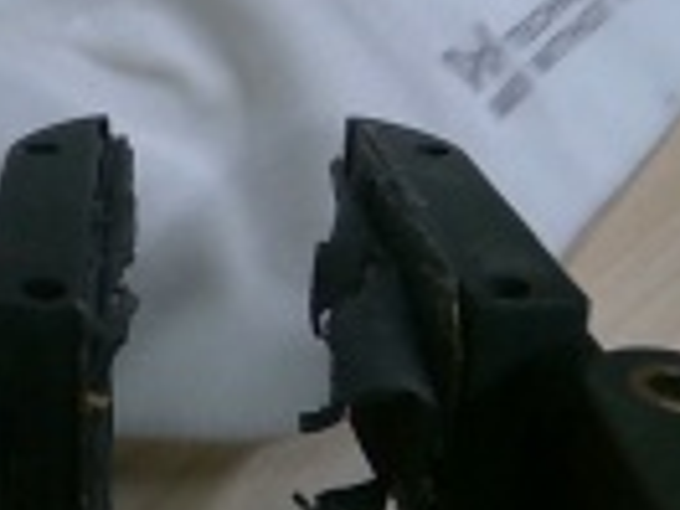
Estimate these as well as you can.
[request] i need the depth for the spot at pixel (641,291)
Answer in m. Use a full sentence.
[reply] The depth of the spot at pixel (641,291) is 0.144 metres.
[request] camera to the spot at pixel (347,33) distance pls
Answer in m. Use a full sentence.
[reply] The z-distance from the camera to the spot at pixel (347,33) is 0.139 metres.
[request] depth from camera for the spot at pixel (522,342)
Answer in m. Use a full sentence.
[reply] The estimated depth of the spot at pixel (522,342) from the camera is 0.079 metres.
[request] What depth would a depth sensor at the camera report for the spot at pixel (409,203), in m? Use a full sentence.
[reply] Looking through the camera, the spot at pixel (409,203) is about 0.090 metres away.
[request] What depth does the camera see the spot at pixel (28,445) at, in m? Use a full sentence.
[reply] The camera sees the spot at pixel (28,445) at a depth of 0.070 metres.
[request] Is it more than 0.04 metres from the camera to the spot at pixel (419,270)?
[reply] Yep.
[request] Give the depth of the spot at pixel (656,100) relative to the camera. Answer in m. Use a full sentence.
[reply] Looking through the camera, the spot at pixel (656,100) is about 0.155 metres away.
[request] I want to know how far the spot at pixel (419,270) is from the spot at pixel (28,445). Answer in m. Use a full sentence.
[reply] The direct distance between the spot at pixel (419,270) and the spot at pixel (28,445) works out to 0.032 metres.
